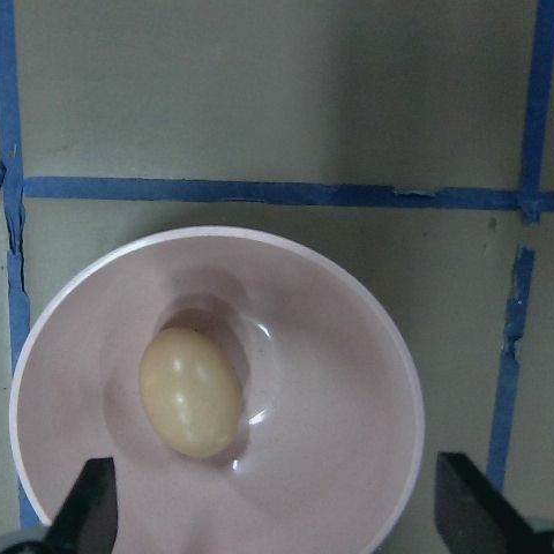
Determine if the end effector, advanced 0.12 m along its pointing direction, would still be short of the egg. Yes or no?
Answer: no
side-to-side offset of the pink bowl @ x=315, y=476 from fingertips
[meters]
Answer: I'd say 0.025 m to the right.
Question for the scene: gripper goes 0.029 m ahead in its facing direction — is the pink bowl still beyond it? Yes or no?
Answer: yes
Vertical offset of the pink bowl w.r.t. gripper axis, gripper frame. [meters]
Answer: Looks like 0.036 m down.
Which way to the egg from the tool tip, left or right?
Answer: I'd say left.
